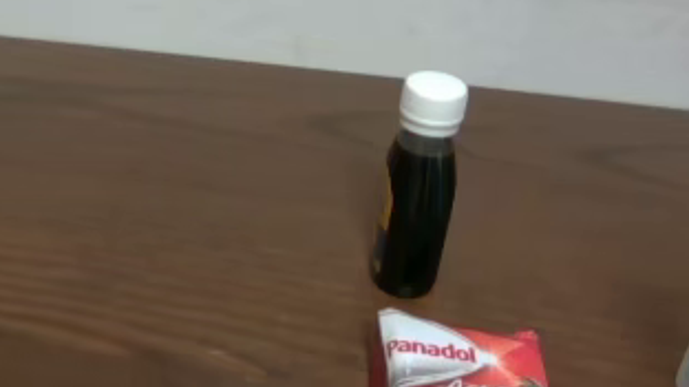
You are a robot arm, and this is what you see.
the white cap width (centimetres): 2.7
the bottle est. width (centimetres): 3.1
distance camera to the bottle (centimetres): 34.7
